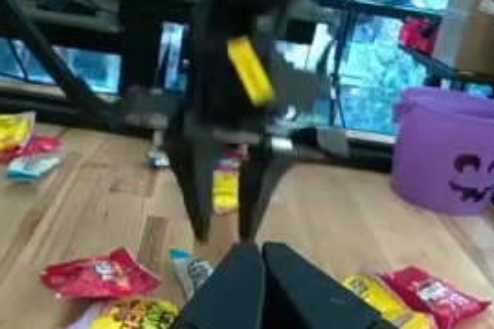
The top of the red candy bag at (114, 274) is 0.9 inches above the tabletop.
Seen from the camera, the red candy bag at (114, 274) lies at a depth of 16.1 inches.
